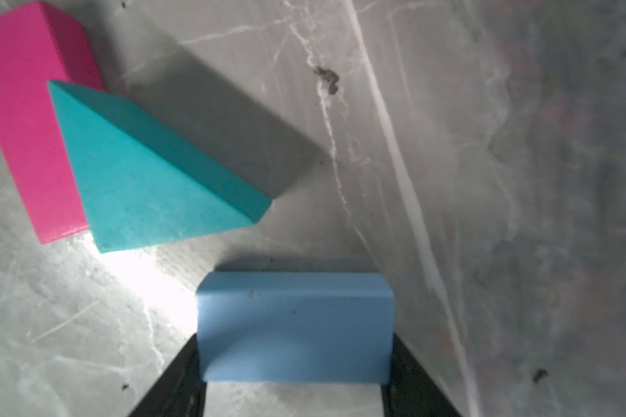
The separation between the fingertips and the light blue block located at (285, 326) measures 2.3 cm.
The side-to-side move that centers the gripper on the teal triangle is 3.4 cm left.
Using the gripper's own axes, the move from the fingertips to the pink block located at (26, 48) is 7.5 cm left, 8.9 cm up and 2.1 cm forward.
From the hand camera's perspective, the teal triangle is offset from the gripper centerline by 5.9 cm up.
